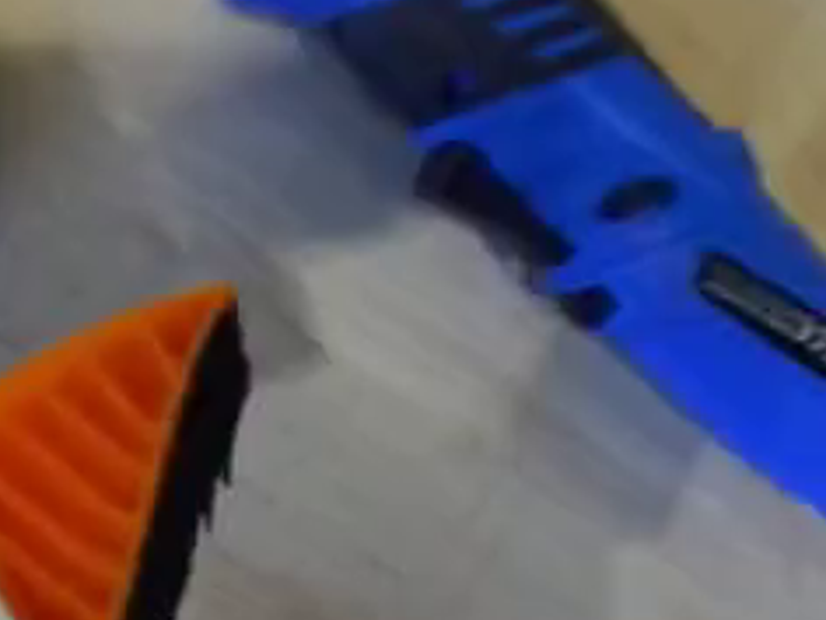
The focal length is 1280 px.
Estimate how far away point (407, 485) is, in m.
0.281
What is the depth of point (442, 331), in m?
0.281
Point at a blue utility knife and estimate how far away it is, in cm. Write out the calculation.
Position in the image: (544, 166)
Edge pixels: (519, 258), (678, 90)
Span in pixels = √((678 - 519)² + (258 - 90)²) = 231 px
Actual span ≈ 4.7 cm
Distance = focal length × actual span / span in pixels = 1280 × 4.7 / 231 = 26.0 cm
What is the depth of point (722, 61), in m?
0.308
